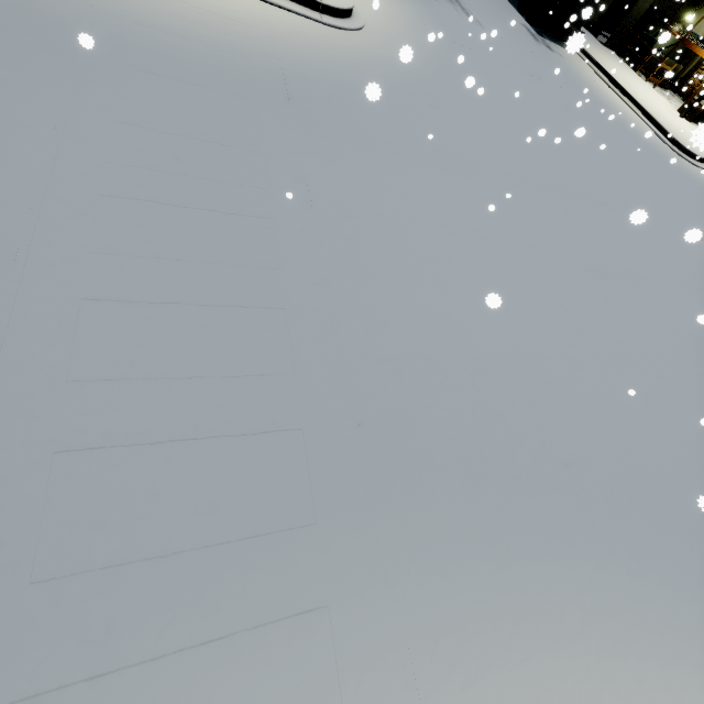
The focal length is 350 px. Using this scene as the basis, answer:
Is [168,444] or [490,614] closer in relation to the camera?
[168,444]

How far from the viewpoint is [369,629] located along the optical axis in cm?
273

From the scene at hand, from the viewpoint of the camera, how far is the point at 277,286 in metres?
4.08

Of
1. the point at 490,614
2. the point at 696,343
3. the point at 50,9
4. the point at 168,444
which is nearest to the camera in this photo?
the point at 168,444

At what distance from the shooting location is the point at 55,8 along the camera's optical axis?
17.1ft

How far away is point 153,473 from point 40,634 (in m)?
1.03

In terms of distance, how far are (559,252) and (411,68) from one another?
20.8 feet

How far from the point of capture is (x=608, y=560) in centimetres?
379

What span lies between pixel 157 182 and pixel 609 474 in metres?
6.62

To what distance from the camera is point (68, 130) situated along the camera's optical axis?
13.6 feet

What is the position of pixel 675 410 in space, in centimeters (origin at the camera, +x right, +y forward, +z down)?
(519, 564, 94)

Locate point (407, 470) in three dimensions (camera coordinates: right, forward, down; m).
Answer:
(0.55, 3.51, 1.18)

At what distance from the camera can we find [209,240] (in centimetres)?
406

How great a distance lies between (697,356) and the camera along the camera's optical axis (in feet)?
22.3

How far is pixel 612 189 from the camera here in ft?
32.5

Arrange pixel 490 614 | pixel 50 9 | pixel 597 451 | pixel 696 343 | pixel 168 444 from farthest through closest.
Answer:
pixel 696 343
pixel 50 9
pixel 597 451
pixel 490 614
pixel 168 444

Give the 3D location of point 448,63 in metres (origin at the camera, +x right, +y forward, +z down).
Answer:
(2.85, 10.43, -8.56)

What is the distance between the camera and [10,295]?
3.02 metres

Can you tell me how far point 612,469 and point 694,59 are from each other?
35876 mm

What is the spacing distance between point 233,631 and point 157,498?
1.08m

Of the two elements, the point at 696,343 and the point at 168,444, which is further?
the point at 696,343

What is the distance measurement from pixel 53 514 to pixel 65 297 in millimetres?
1849
